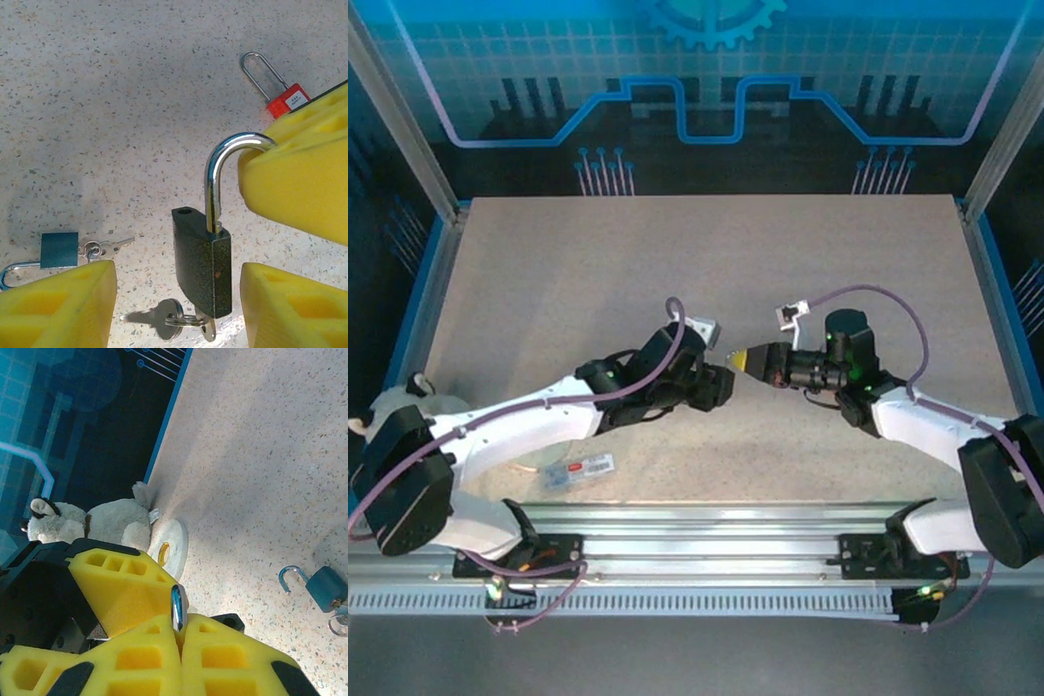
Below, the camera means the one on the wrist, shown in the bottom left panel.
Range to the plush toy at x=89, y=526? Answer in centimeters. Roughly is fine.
53 centimeters
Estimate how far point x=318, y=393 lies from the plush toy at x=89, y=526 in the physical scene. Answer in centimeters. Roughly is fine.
42 centimeters
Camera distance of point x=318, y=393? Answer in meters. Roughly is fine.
0.27 meters
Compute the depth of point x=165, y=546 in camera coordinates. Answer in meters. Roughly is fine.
0.48 meters
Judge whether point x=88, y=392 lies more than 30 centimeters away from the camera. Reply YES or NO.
YES
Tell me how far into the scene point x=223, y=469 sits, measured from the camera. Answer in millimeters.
390 millimeters
